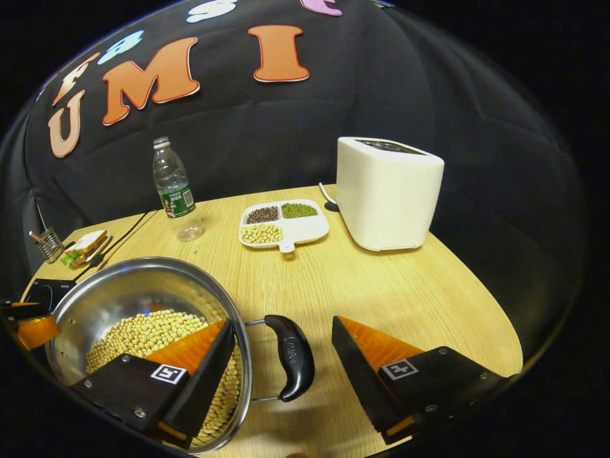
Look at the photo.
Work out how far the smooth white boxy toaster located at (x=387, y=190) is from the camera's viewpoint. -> ~22.9 cm
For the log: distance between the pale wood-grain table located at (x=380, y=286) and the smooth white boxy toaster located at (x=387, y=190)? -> ~13.3 cm
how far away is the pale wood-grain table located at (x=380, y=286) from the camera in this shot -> ~23.5 cm
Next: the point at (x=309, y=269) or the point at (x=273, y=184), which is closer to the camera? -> the point at (x=309, y=269)
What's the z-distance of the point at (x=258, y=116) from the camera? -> ~46.7 cm
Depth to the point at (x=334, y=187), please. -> ~52.9 cm
